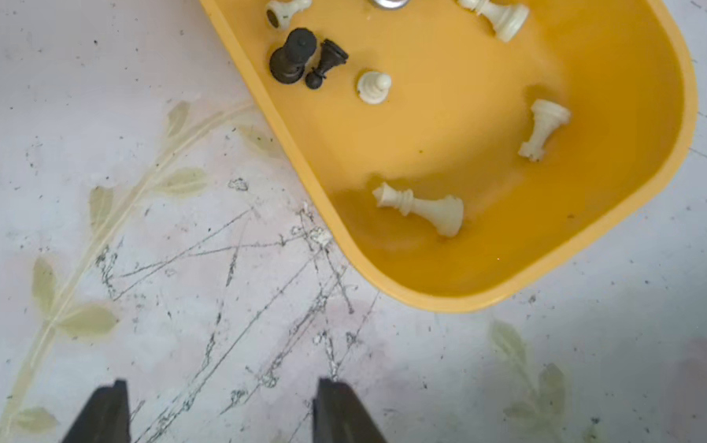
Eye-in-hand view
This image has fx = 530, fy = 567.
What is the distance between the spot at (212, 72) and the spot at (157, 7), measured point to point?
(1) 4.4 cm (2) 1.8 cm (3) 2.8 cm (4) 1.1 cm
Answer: 1
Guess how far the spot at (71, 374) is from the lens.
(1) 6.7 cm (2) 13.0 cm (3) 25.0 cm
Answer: 3
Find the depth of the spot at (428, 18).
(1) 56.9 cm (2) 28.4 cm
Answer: 2
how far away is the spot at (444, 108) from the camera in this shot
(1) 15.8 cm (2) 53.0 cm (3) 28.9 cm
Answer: 3
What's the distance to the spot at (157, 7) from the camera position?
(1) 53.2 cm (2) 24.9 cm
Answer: 2
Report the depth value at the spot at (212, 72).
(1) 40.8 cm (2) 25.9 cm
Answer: 2
